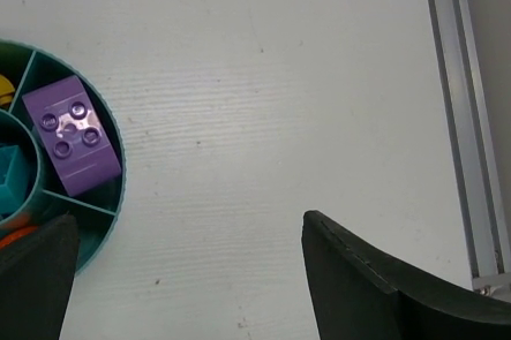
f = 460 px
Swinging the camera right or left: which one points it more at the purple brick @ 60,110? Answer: left
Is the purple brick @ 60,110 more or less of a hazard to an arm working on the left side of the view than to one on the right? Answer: more
